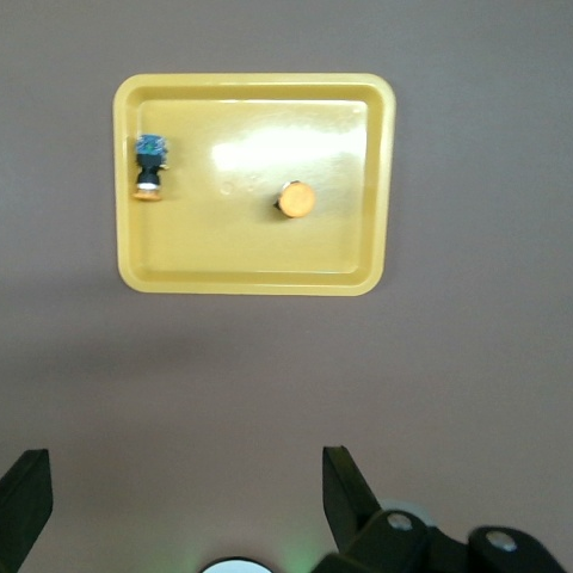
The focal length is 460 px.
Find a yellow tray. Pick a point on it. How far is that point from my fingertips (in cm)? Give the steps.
Where the fingertips would meet: at (187, 456), depth ≈ 16.4 cm
Yellow tray: at (245, 134), depth ≈ 57.8 cm
Forward = object depth - fingertip depth = 57.8 - 16.4 = 41.4 cm
Right of the fingertips ≈ 4.5 cm
Down from the fingertips ≈ -25.3 cm
Total distance = √(forward² + right² + down²) = √(41.4² + 4.5² + (-25.3)²) = 48.7 cm
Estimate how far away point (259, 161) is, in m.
0.58
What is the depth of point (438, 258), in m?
0.59
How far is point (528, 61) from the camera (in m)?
0.54
